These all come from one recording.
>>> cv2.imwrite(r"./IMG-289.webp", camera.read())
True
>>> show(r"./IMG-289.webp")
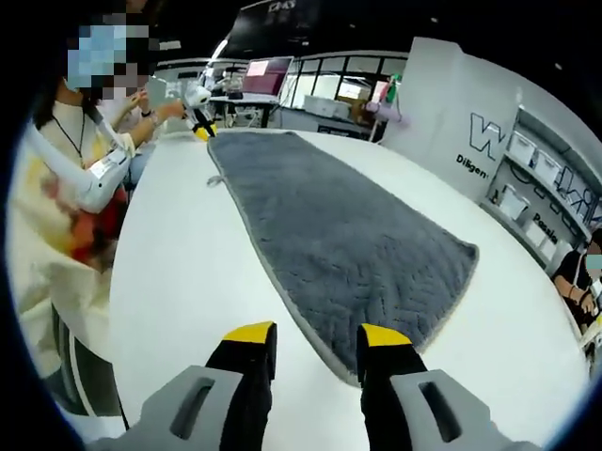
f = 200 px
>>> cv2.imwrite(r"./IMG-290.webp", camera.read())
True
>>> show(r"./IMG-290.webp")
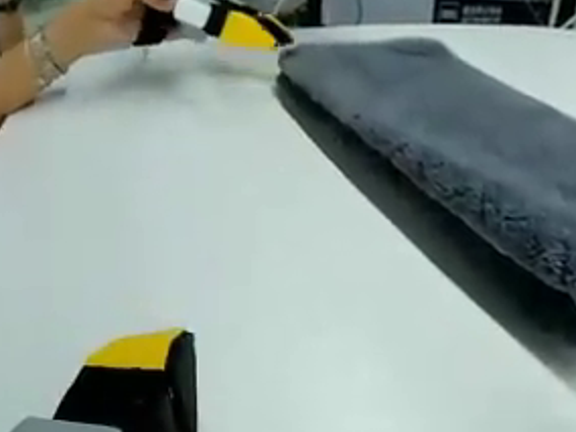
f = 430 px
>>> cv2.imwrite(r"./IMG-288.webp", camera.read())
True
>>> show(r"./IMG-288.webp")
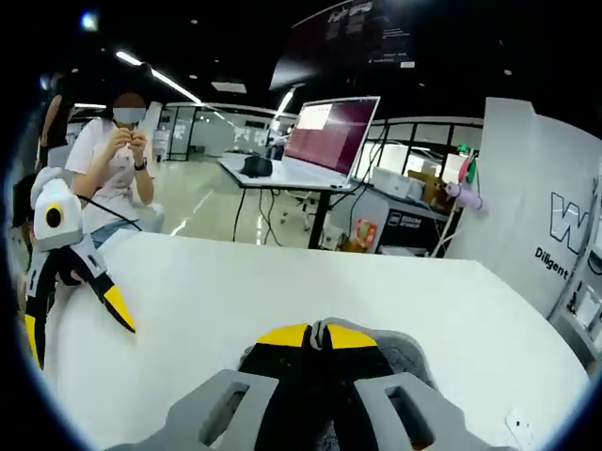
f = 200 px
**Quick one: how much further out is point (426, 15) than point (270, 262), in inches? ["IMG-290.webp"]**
68.8 inches

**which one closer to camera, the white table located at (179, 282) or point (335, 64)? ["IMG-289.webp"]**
the white table located at (179, 282)

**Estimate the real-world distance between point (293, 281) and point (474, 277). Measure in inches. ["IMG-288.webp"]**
23.1 inches

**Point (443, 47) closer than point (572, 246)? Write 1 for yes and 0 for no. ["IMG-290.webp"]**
0

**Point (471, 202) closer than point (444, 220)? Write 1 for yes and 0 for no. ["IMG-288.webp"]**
1

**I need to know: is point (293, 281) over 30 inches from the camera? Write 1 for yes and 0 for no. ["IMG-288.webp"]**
0

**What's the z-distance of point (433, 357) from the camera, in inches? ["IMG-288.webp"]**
7.5 inches

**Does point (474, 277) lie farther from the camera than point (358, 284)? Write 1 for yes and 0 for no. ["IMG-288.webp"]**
1

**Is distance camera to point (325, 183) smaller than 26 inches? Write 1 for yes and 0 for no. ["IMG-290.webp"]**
1

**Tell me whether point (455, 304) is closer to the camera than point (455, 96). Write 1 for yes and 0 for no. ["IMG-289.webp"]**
1

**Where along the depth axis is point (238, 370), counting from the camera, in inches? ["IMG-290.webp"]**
6.3 inches

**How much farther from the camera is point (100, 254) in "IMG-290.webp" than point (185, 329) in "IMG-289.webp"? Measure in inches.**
3.9 inches

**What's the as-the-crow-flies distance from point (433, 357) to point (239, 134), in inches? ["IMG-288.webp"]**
266.6 inches

